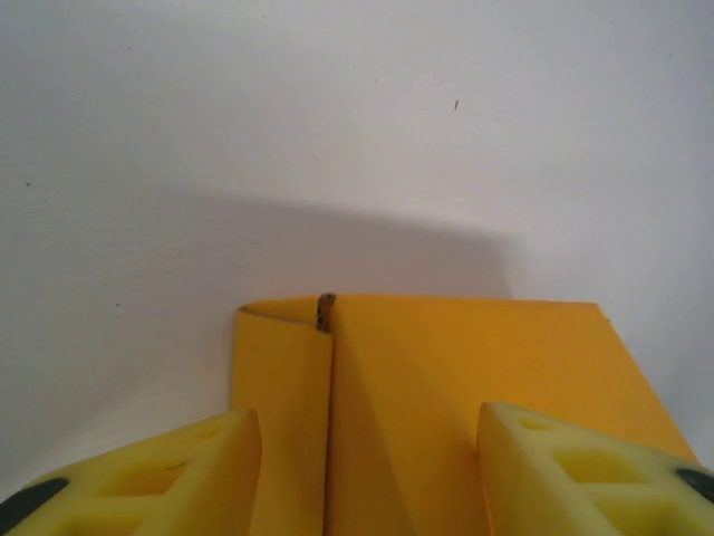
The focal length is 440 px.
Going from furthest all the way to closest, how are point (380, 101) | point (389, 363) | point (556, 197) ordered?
point (556, 197), point (380, 101), point (389, 363)

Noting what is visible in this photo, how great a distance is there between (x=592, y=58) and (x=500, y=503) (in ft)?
1.022

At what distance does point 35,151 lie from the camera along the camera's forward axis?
0.096 meters

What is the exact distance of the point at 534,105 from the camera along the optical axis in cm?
24.1

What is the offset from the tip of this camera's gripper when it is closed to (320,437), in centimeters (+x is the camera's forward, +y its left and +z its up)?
(0.1, 0.9, -0.2)

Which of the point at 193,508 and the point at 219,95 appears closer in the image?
the point at 193,508

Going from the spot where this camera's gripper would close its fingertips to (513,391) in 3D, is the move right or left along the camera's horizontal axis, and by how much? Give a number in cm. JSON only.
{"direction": "right", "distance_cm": 3.9}

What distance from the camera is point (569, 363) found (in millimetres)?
134

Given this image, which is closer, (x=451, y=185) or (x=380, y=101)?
(x=380, y=101)

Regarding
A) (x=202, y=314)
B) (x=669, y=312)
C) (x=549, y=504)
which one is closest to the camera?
(x=549, y=504)

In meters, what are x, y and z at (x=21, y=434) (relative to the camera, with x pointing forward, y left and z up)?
(0.095, 0.073, -0.037)

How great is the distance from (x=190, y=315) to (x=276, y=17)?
94 millimetres

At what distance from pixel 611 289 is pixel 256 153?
296 mm

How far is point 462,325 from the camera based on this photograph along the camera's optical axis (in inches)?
4.54

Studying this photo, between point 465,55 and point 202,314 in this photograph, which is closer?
point 202,314

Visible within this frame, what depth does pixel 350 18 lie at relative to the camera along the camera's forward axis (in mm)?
154

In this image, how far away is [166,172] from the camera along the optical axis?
0.114m

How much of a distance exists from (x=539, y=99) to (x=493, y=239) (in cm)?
9.2

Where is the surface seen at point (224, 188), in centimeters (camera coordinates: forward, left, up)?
(12.5, 3.7, 2.3)

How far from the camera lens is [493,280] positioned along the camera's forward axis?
0.217m

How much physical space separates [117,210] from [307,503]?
3.22 inches

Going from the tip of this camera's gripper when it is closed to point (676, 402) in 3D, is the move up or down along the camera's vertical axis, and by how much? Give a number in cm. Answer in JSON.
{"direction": "down", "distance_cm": 9.6}

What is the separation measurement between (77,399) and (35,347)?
1.5 cm

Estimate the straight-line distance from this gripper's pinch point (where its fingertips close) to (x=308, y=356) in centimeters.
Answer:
2.0

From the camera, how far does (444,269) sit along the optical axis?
0.629 ft

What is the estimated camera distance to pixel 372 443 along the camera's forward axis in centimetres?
8.3

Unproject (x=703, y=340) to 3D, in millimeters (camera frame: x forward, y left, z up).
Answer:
(497, -402, -82)
